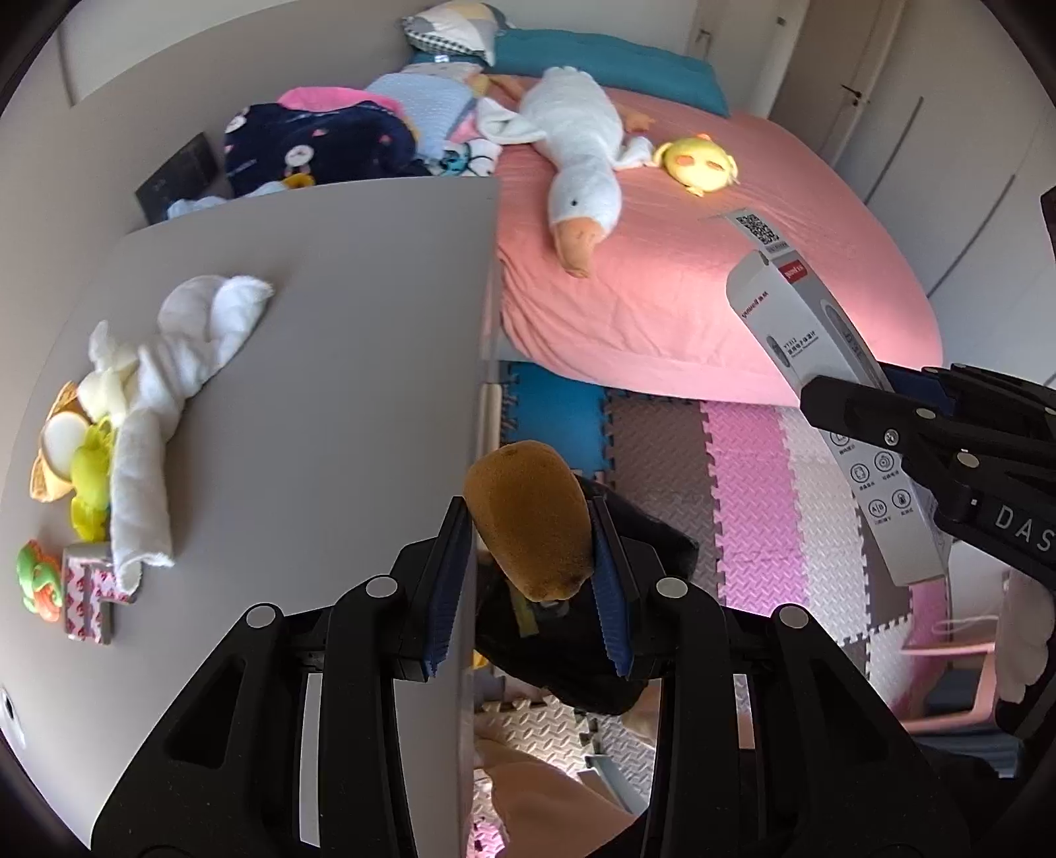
### On the screen, which way vertically is the stuffed goose at column 581, row 126 from the brown plush at column 526, row 501? Up or down?
up

### Given that the white towel at column 210, row 314 won't move, must the stuffed goose at column 581, row 126 go left or right to reach it?
left

### The brown plush at column 526, row 501 doesn't move. Which way, right or left, does the white towel at column 210, row 314 need to travel in the image to reach it?
right

### Robot gripper fingers open to 4 centimeters: is the brown plush at column 526, row 501 too wide to fit between them? Write 1 for yes and 0 for no.
0

